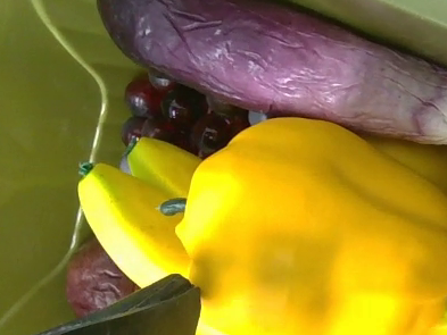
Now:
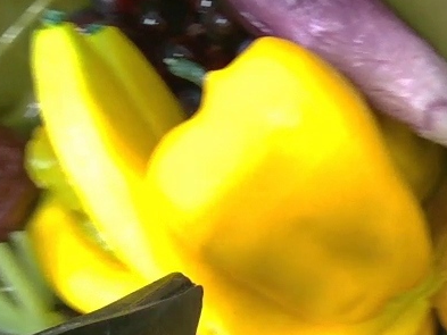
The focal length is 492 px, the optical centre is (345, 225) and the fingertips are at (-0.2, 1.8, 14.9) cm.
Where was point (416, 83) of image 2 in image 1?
[392, 95]
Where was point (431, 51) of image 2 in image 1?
[398, 57]
